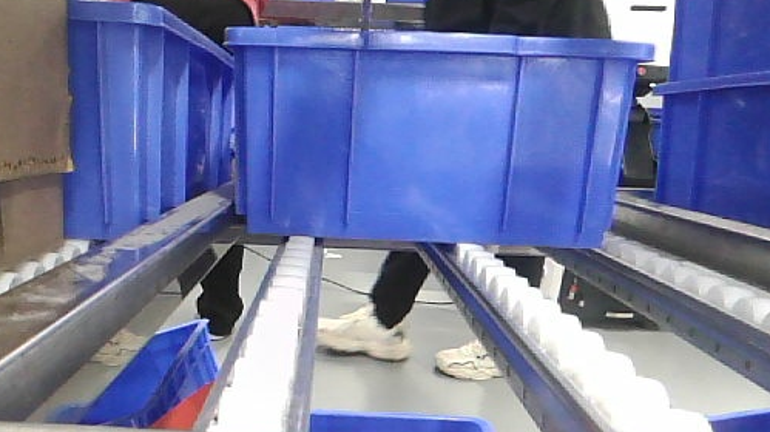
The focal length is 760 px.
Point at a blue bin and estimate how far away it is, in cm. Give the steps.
Position in the image: (380, 136)
Edge pixels: (239, 129), (623, 145)
Size in the image = √((623 - 239)² + (145 - 129)²) = 384 px
Physical size ≈ 33.1 cm
Depth = focal length × physical size / size in the image = 760 × 33.1 / 384 = 65.5 cm
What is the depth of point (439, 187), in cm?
67.2
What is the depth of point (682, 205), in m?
0.91
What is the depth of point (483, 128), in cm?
65.0
